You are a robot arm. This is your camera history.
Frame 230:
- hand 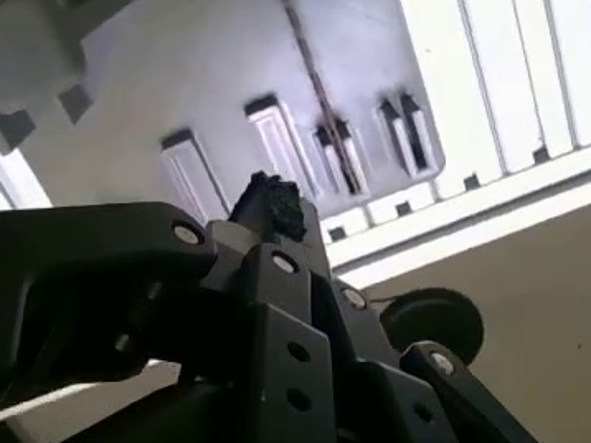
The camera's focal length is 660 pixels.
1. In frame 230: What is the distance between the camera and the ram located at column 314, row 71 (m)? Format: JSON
{"answer_m": 0.329}
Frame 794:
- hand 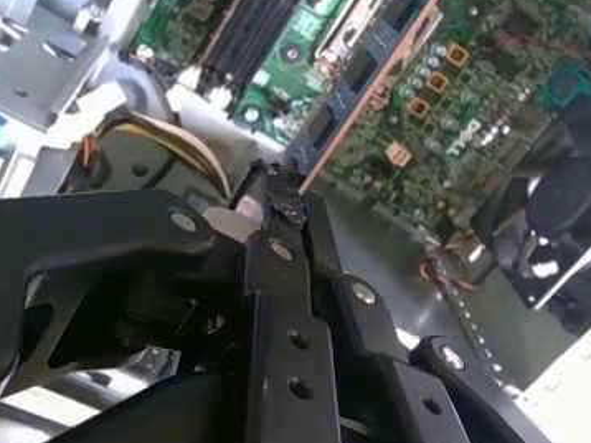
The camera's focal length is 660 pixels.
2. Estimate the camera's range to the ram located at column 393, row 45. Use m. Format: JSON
{"answer_m": 0.157}
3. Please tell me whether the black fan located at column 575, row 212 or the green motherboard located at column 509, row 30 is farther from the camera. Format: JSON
{"answer": "green motherboard"}
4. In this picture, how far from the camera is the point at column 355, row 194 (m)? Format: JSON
{"answer_m": 0.431}
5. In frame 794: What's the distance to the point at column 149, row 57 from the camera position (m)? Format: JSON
{"answer_m": 0.374}
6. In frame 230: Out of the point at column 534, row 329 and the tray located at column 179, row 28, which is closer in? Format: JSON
{"answer": "tray located at column 179, row 28"}
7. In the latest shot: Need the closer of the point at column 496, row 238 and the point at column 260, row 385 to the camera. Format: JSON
{"answer": "point at column 260, row 385"}
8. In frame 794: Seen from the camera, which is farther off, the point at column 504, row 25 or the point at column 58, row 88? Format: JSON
{"answer": "point at column 504, row 25"}
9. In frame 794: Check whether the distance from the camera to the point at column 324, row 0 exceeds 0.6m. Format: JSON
{"answer": false}
